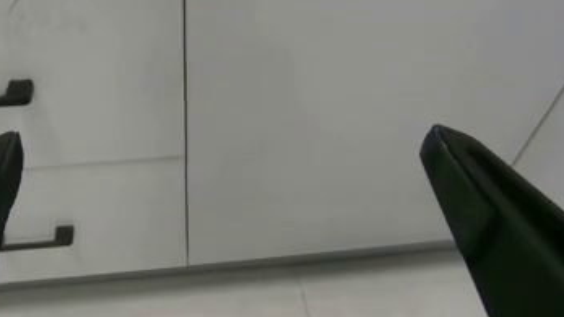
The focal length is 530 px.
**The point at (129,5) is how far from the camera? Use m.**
0.41 m

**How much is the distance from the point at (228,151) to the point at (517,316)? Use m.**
0.46 m

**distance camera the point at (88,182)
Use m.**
0.54 m

